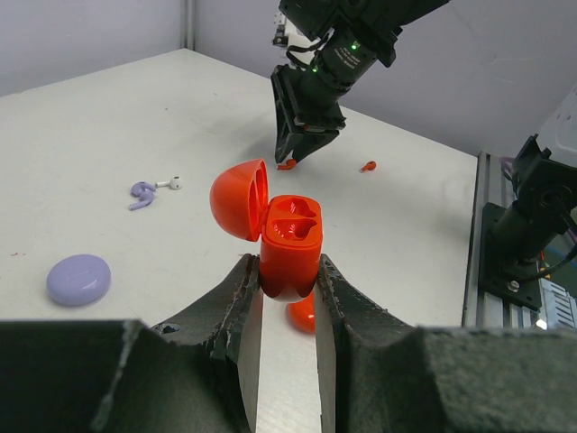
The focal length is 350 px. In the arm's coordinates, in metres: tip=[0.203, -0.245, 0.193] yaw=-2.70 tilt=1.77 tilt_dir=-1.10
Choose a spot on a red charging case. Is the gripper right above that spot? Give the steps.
Red charging case: at (289, 221)
Spot straight below the gripper: (289, 262)
Error right in the image ≈ -0.005 m
Error up in the image ≈ -0.009 m (measured parallel to the ground, though from here the point appears above the landing spot)
Image right, in the arm's axes = (cos(yaw), sin(yaw)) = (cos(-2.70), sin(-2.70)) = (-0.904, -0.427)
Image up, in the arm's axes = (-sin(yaw), cos(yaw)) = (0.427, -0.904)
Move = error right * image right + error up * image up = -0.005 * (-0.904, -0.427) + (-0.009) * (0.427, -0.904) = (0.001, 0.010) m
Goal = tip + move = (0.203, -0.245) + (0.001, 0.010) = (0.204, -0.235) m
Length of the move = sqrt(0.001^2 + 0.010^2) = 0.010 m
Lined up (within 0.02 m)? 0.010 < 0.02, so yes
